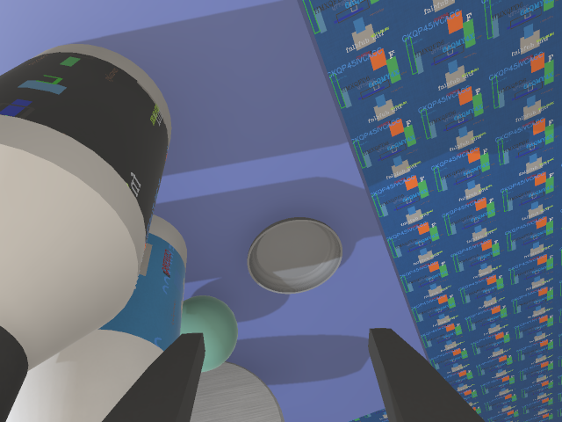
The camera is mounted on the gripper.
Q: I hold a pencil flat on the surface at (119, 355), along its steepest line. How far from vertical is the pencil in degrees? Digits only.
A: 0
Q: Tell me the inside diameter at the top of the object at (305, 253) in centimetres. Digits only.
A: 4.9
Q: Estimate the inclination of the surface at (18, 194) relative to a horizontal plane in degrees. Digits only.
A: 56
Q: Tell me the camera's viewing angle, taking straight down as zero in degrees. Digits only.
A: 35
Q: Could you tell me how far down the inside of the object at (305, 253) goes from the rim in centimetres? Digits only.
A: 0.7
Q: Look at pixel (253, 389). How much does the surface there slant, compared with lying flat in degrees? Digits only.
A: 90
